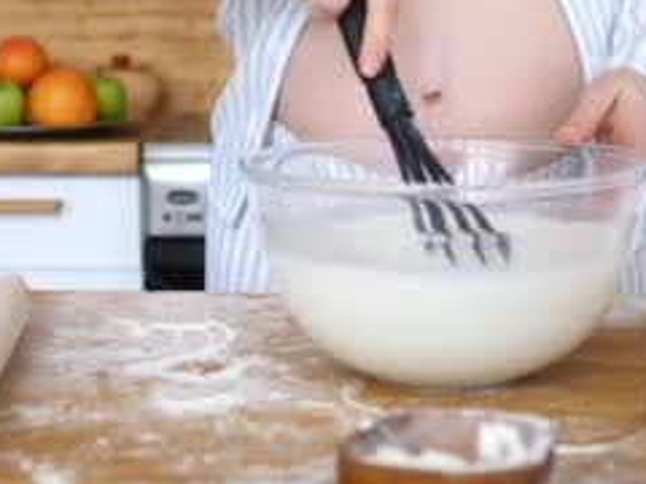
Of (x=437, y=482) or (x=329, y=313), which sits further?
(x=329, y=313)

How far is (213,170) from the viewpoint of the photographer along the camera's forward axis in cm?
136

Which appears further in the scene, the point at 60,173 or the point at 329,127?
the point at 60,173

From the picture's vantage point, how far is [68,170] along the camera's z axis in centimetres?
214

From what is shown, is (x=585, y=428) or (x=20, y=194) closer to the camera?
(x=585, y=428)

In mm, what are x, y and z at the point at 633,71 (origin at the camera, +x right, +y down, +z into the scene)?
(243, -133, 1080)

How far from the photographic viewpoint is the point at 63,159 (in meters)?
2.13

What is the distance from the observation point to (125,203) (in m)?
2.16

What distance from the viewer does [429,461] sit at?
62 cm

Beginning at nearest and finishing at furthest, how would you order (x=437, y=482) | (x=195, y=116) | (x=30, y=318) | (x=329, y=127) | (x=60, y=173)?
(x=437, y=482)
(x=30, y=318)
(x=329, y=127)
(x=60, y=173)
(x=195, y=116)

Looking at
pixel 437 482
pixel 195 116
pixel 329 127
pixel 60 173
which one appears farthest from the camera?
pixel 195 116

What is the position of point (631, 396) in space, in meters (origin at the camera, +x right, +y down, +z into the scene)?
(0.18, 0.09, 0.80)

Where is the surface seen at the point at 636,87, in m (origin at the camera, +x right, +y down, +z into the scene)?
(0.23, -0.11, 1.03)

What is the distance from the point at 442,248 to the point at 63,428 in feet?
0.74

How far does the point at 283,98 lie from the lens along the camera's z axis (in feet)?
4.06

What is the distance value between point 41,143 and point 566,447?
5.11ft

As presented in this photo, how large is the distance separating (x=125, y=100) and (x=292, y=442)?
1.82 metres

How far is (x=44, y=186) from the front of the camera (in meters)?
2.16

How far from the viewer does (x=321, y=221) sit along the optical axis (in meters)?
0.80

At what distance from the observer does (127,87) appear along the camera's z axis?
2.53 metres

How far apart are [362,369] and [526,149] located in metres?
0.23

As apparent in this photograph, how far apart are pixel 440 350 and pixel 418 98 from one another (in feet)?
1.45

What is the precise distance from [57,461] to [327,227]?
0.66ft
